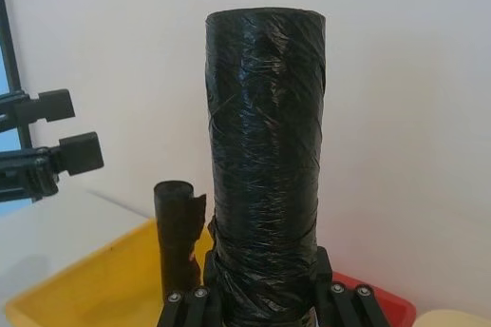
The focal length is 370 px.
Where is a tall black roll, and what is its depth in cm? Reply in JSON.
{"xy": [264, 51], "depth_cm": 11.7}
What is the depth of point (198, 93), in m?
0.537
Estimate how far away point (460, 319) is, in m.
0.393
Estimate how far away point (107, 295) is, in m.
0.478
